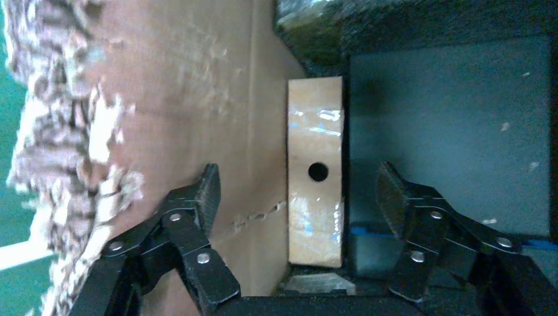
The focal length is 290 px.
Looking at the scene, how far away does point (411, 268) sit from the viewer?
85 millimetres
